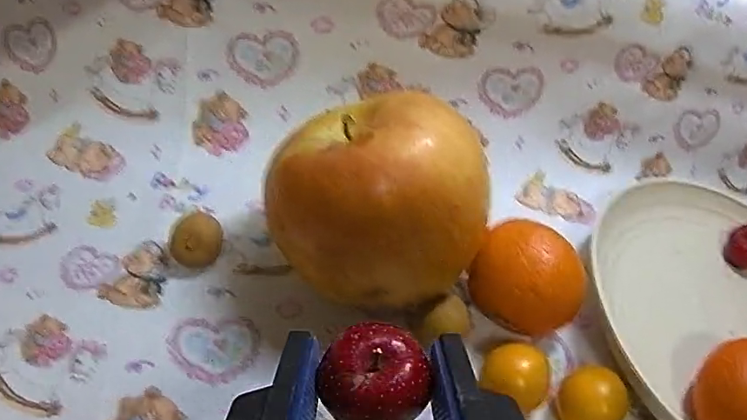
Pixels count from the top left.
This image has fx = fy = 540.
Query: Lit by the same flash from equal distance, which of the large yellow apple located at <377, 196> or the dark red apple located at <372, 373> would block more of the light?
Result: the large yellow apple
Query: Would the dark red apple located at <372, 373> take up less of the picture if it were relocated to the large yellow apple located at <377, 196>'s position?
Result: yes
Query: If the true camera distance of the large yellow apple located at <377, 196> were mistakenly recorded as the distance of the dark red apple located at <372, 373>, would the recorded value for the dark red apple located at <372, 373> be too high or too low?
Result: too high
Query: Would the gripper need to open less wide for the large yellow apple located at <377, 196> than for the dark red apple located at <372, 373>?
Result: no
